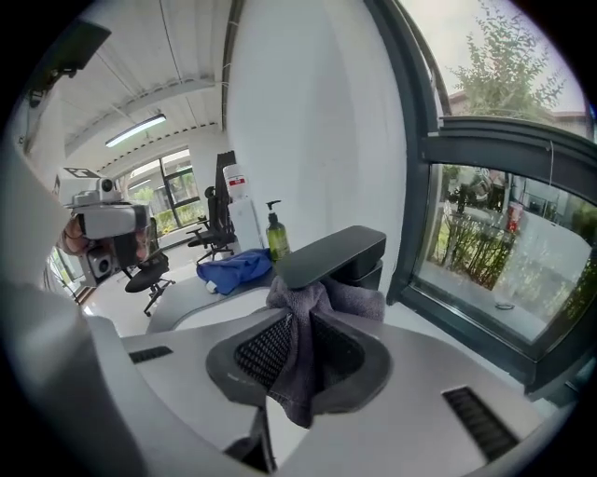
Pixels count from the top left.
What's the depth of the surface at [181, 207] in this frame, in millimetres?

~3322 mm

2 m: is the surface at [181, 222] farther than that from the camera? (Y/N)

Y

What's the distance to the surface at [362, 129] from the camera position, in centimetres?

~22.8 cm

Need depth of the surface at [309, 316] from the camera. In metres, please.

~0.097 m

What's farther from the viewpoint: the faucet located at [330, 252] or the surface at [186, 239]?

The surface at [186, 239]

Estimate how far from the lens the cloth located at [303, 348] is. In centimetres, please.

~9.7 cm

